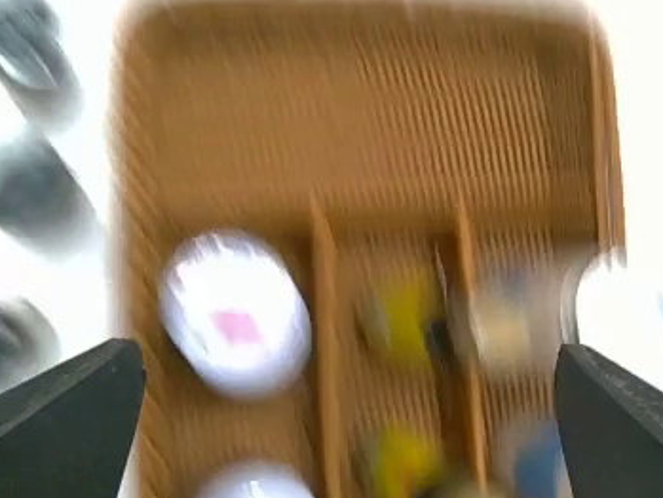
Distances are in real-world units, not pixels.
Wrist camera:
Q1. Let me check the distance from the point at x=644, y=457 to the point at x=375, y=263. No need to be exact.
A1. roughly 37cm

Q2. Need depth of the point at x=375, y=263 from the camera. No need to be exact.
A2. roughly 47cm

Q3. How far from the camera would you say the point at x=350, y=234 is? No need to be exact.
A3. roughly 46cm

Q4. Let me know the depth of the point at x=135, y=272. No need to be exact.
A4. roughly 38cm

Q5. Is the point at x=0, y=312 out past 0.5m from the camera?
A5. no

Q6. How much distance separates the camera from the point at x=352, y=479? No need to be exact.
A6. roughly 45cm

